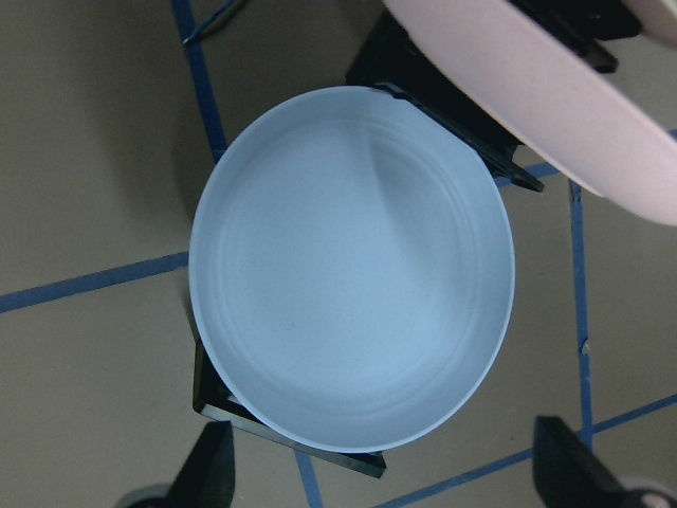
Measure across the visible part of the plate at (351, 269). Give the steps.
Physical size ≈ 20.0 cm
Edges: (213, 172), (486, 372)
Size in pixels = √((486 - 213)² + (372 - 172)²) = 338 px
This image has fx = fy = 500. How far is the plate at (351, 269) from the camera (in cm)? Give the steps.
Depth = focal length · physical size / size in pixels = 500 · 20.0 / 338 = 29.6 cm
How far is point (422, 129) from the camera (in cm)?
29.0
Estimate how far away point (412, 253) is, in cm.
32.6
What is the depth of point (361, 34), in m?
0.307
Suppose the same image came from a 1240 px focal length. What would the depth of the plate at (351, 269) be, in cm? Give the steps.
Depth = focal length · physical size / size in pixels = 1240 · 20.0 / 338 = 73.4 cm
